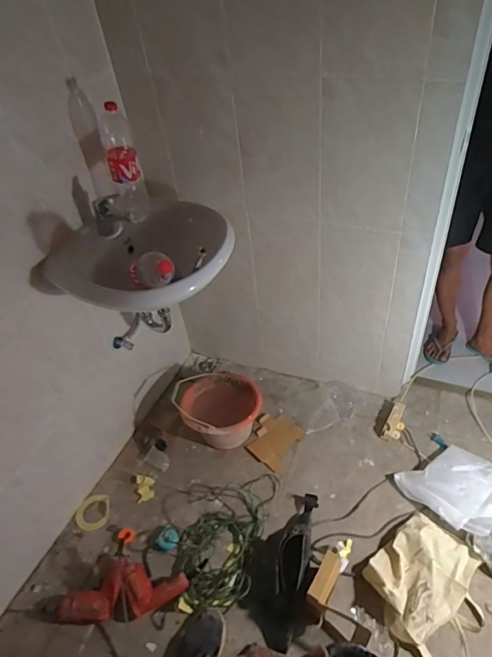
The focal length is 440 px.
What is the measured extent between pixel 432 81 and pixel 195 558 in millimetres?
1441

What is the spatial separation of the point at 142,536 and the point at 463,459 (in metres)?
1.111

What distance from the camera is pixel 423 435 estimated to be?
1.575m

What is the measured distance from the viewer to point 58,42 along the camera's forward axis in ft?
3.863

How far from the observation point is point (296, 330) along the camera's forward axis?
1716 millimetres

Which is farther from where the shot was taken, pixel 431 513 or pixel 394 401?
pixel 394 401

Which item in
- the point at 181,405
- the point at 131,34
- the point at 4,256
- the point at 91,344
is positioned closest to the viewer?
the point at 4,256

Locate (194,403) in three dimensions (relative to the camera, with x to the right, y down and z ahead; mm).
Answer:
(-186, 284, 1646)

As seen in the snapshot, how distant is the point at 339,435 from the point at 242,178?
964 millimetres

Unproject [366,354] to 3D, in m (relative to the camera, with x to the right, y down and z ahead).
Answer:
(0.463, 0.102, 1.629)

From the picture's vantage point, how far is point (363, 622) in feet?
3.859

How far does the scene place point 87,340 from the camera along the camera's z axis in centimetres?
143.9

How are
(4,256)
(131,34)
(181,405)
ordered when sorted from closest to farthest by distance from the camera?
1. (4,256)
2. (131,34)
3. (181,405)

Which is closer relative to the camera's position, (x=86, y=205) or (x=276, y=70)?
(x=276, y=70)

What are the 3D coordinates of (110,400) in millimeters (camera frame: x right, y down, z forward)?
(-479, 263, 1603)

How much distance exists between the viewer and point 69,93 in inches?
47.15

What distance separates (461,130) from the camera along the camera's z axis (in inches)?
42.75

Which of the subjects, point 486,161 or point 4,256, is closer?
point 4,256

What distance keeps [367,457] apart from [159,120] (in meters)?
1.303

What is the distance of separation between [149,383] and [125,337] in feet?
0.867

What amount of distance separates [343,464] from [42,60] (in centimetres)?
146.0

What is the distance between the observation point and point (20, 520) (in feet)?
4.332

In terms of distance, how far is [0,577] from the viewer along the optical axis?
4.215ft
